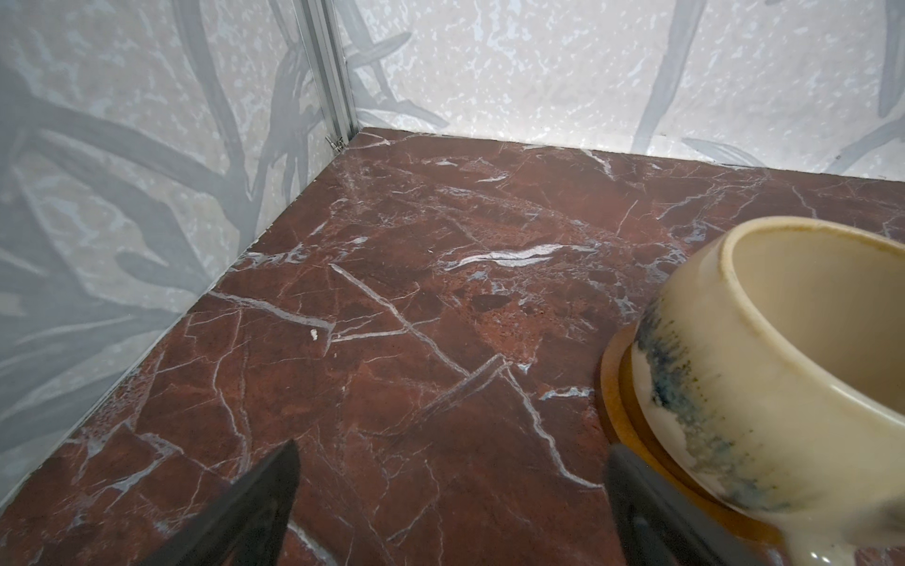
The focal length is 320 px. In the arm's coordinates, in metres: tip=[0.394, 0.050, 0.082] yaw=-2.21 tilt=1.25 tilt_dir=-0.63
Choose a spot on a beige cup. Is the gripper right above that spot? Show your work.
Beige cup: pixel (768, 348)
Spot straight below the gripper: (453, 521)
Error right in the picture ≈ 0.092 m
Error up in the picture ≈ 0.020 m
Picture right, in the arm's axes = (cos(yaw), sin(yaw)) = (cos(-2.21), sin(-2.21)) = (-0.597, -0.803)
Picture up, in the arm's axes = (-sin(yaw), cos(yaw)) = (0.803, -0.597)
Move = error right · picture right + error up · picture up = 0.092 · (-0.597, -0.803) + 0.020 · (0.803, -0.597) = (-0.039, -0.086) m
New position = tip + move = (0.394, 0.050) + (-0.039, -0.086) = (0.355, -0.036) m
Length of the move = √((-0.039)² + (-0.086)²) = 0.094 m
Lined up (within 0.02 m)? 0.094 ≥ 0.02, so no
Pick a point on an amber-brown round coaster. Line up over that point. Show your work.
Amber-brown round coaster: pixel (627, 429)
Spot straight below the gripper: (453, 521)
Error right in the picture ≈ 0.088 m
Error up in the picture ≈ 0.032 m
Picture right, in the arm's axes = (cos(yaw), sin(yaw)) = (cos(-2.21), sin(-2.21)) = (-0.597, -0.803)
Picture up, in the arm's axes = (-sin(yaw), cos(yaw)) = (0.803, -0.597)
Move = error right · picture right + error up · picture up = 0.088 · (-0.597, -0.803) + 0.032 · (0.803, -0.597) = (-0.027, -0.090) m
New position = tip + move = (0.394, 0.050) + (-0.027, -0.090) = (0.367, -0.040) m
Length of the move = √((-0.027)² + (-0.090)²) = 0.094 m
Lined up before the move (within 0.02 m)? 0.094 ≥ 0.02, so no
